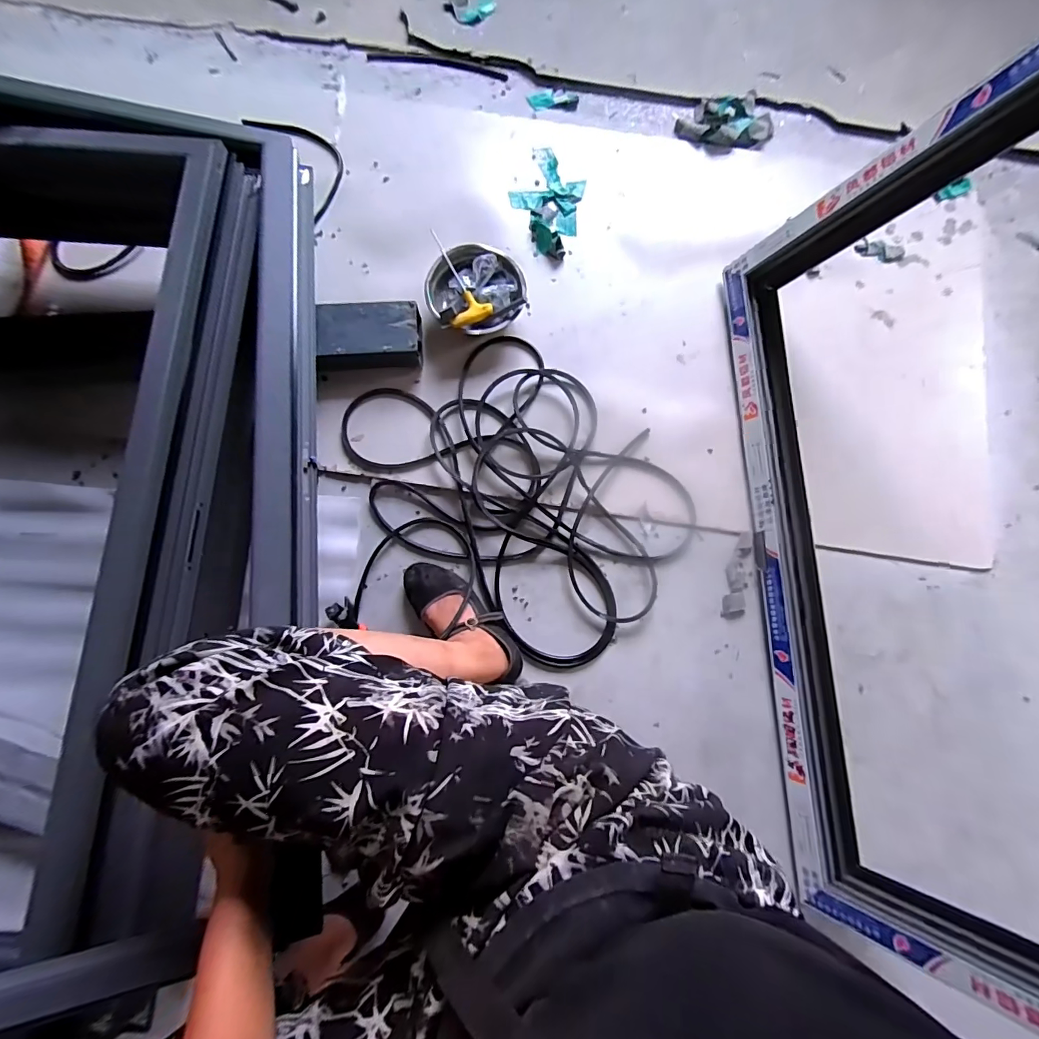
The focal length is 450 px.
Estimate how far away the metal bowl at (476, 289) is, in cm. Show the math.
Edge pixels: (424, 289), (526, 289)
True size ≈ 19.1 cm
Size in pixels = 526 - 424 = 102 px
Depth = focal length · true size / size in pixels = 450 · 19.1 / 102 = 84.3 cm
